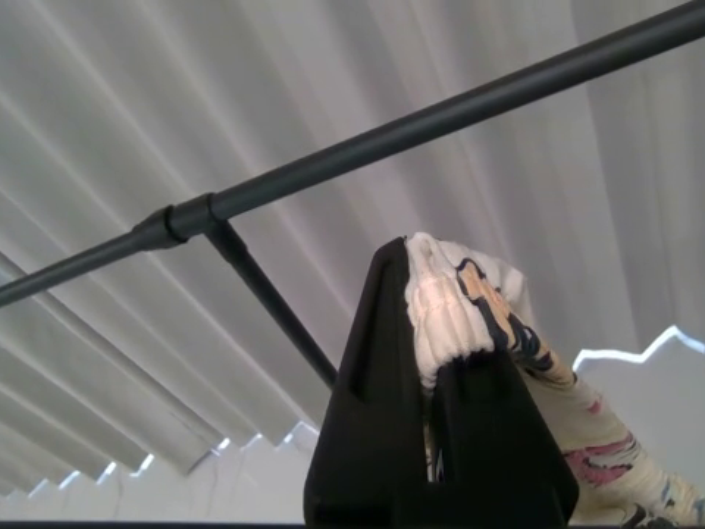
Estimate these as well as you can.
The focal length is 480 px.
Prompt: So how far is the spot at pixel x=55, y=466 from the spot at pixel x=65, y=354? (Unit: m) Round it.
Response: 0.78 m or so.

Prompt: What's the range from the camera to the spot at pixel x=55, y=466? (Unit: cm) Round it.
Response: I'd say 191 cm.

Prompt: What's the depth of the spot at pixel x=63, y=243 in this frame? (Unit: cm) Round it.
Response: Roughly 115 cm from the viewpoint.

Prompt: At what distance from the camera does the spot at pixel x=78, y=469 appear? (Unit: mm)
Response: It's roughly 1906 mm from the lens.

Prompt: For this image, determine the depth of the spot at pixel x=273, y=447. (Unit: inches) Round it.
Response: Estimated at 65 in.

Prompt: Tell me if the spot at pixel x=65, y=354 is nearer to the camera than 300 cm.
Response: yes

